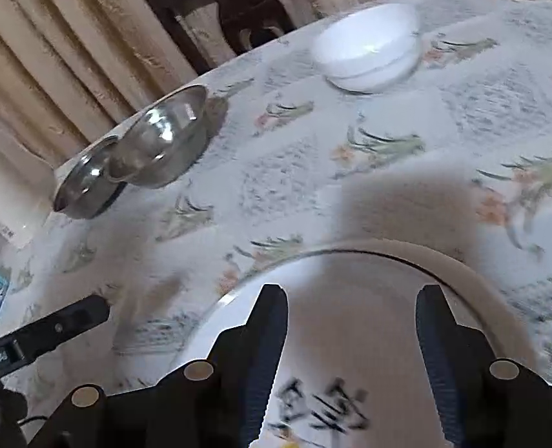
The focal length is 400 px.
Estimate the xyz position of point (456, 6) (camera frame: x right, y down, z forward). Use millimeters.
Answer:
(202, -256, 379)

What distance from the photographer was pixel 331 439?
169 mm

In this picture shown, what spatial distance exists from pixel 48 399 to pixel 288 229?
0.321 meters

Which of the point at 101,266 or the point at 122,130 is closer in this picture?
the point at 101,266

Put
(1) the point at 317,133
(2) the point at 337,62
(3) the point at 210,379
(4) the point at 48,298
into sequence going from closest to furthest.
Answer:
(3) the point at 210,379
(2) the point at 337,62
(1) the point at 317,133
(4) the point at 48,298

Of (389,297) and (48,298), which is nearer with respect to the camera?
(389,297)

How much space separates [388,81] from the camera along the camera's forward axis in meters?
0.328

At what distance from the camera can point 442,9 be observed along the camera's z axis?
1.274 feet

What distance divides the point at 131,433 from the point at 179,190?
0.375m

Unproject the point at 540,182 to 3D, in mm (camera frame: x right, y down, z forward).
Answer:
(161, -24, 205)

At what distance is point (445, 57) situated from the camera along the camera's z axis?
331 millimetres

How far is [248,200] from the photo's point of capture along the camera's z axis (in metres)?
0.353

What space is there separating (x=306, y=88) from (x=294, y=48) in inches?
4.82

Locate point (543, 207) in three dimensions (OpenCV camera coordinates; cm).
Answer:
(15.5, -0.7, 19.5)

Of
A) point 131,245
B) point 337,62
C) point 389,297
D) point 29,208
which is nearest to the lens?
point 389,297

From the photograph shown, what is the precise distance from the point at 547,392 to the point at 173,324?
0.285 meters

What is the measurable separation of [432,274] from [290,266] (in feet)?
0.244

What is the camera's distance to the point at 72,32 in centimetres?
80.1

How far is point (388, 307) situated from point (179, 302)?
196 millimetres

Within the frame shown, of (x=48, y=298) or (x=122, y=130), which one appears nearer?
(x=48, y=298)

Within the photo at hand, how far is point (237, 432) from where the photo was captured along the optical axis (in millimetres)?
72

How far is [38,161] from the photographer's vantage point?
1.171 m

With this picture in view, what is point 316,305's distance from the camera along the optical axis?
0.201m
